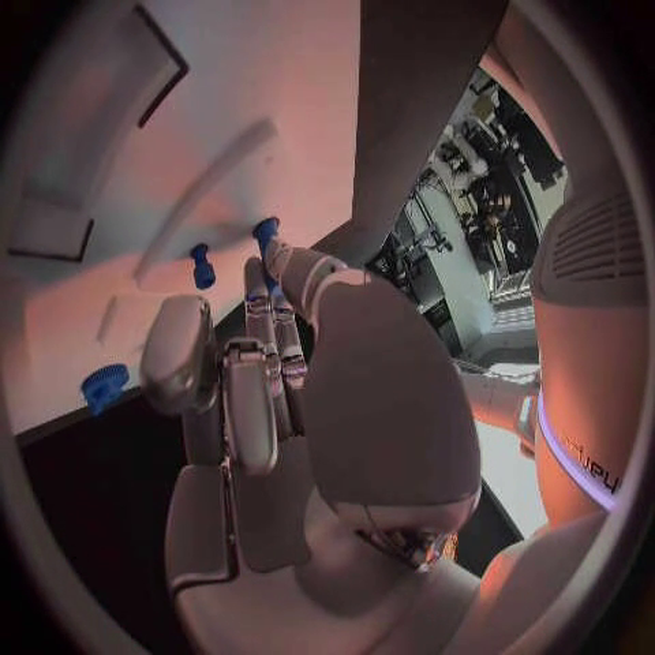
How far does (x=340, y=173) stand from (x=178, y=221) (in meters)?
0.119

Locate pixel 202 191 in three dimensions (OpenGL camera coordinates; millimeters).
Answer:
(-58, 52, -68)

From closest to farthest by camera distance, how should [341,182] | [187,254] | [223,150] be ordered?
[223,150] → [187,254] → [341,182]

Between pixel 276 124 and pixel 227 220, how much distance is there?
0.052 metres

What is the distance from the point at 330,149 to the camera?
0.099 m

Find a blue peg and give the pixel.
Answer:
[265,232]

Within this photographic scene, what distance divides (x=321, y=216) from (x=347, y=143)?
72 mm

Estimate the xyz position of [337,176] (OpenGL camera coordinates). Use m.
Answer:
(0.012, 0.096, -0.128)

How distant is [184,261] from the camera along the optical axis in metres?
0.095

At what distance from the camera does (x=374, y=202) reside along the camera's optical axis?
21.9 cm

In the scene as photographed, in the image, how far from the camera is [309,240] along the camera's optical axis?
202 mm

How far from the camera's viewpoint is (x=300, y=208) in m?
0.137

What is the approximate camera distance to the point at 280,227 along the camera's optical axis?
14.0 centimetres

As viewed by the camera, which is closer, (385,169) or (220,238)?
(220,238)

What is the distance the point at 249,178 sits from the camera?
3.14 inches

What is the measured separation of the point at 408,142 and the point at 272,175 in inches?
5.47

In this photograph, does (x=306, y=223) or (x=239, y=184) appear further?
(x=306, y=223)

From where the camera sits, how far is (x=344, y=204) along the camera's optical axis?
0.176 metres
